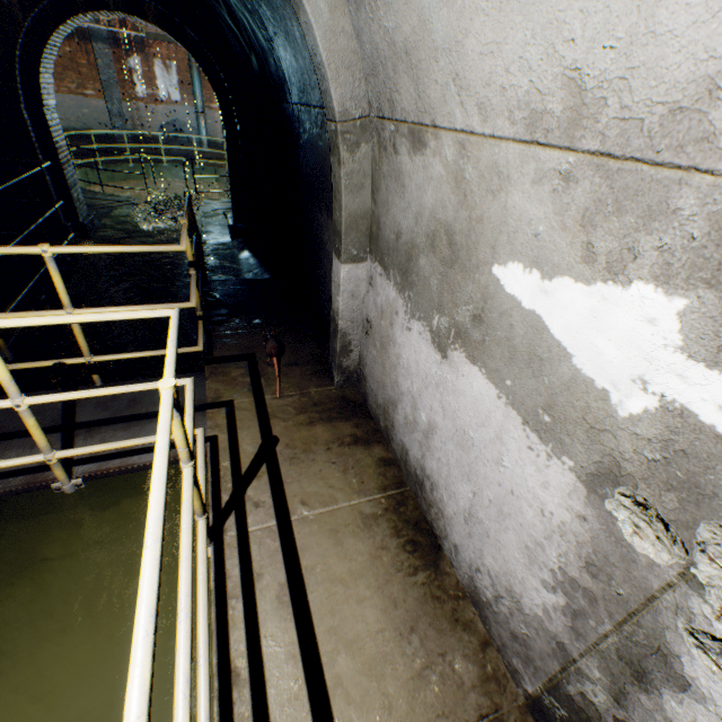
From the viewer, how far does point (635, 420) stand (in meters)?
1.07

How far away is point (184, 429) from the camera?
1671 millimetres

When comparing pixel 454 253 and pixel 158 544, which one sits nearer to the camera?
pixel 158 544

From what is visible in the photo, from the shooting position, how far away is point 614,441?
114 centimetres

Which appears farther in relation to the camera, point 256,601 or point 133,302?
point 133,302

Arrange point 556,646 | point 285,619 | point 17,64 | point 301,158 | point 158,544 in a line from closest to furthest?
point 158,544, point 556,646, point 285,619, point 301,158, point 17,64

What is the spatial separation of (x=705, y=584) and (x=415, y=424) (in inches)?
64.0

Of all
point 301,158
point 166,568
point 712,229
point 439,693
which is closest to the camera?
point 712,229

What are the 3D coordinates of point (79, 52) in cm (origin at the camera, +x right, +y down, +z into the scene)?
(-1237, -1356, 1587)

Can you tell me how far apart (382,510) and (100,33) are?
2359 cm

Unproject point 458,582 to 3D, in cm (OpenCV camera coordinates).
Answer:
(59, 134, 218)

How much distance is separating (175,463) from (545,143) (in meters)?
2.95

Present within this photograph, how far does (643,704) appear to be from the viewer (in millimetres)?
1182

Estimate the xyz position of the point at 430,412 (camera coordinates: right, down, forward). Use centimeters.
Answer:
(44, 32, 227)

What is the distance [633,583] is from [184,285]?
785 cm

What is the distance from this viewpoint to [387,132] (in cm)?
214

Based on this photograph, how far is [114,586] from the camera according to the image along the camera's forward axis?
285 centimetres

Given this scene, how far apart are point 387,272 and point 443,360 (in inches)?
34.5

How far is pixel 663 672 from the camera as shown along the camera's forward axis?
3.62 feet

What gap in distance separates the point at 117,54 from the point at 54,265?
70.4ft

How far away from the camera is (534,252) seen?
130cm

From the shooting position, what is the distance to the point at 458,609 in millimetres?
2062
